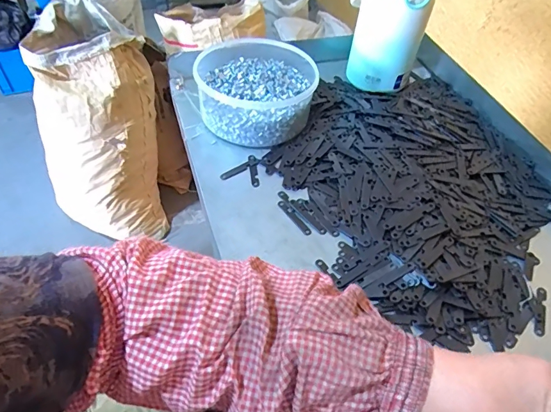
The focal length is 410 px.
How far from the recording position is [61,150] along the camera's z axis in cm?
122.6

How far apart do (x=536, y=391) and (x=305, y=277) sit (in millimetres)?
158

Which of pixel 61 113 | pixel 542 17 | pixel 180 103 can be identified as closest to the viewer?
pixel 180 103

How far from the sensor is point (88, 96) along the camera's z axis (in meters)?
1.071

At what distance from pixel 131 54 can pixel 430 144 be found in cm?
105.8

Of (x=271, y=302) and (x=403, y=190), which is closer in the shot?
(x=271, y=302)

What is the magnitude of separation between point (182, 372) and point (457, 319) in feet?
0.768

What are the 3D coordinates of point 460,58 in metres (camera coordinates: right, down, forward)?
(0.711, -0.568, 1.573)

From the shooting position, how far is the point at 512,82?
138.1 cm

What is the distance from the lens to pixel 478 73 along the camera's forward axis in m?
1.492

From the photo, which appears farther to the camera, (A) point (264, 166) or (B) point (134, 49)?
(B) point (134, 49)

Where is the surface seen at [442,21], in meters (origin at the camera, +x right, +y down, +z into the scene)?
(0.693, -0.767, 1.696)

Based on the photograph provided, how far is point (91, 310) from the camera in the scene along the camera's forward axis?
25.3cm

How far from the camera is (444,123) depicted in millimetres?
531

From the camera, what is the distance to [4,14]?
5.460 ft

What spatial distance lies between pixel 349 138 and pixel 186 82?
256 mm

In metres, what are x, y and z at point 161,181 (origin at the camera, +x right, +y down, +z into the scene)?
(-0.437, -0.094, 1.562)

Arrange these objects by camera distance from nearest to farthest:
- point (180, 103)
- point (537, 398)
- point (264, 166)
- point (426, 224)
1. point (537, 398)
2. point (426, 224)
3. point (264, 166)
4. point (180, 103)

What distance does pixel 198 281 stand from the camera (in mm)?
281

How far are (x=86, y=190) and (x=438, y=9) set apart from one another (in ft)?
5.059

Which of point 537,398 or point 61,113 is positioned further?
point 61,113

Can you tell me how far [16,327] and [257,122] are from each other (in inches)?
13.07

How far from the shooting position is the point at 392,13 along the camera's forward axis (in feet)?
1.677
